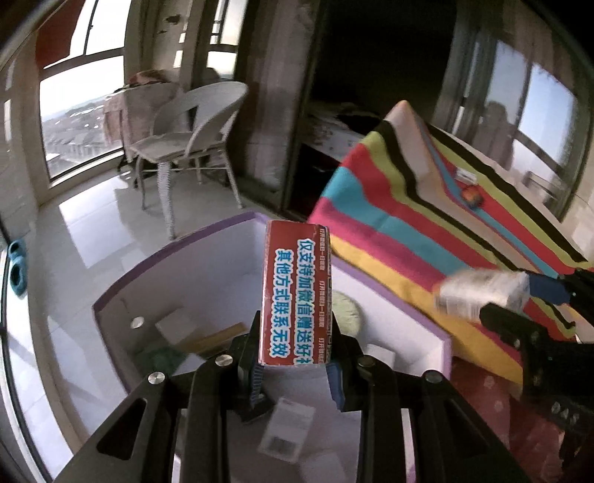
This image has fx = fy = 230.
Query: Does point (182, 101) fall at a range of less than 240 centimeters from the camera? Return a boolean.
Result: true
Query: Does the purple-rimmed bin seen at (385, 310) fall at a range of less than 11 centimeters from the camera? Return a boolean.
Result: false
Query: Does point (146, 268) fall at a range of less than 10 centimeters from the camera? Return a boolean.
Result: false
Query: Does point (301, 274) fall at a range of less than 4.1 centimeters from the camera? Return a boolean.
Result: false
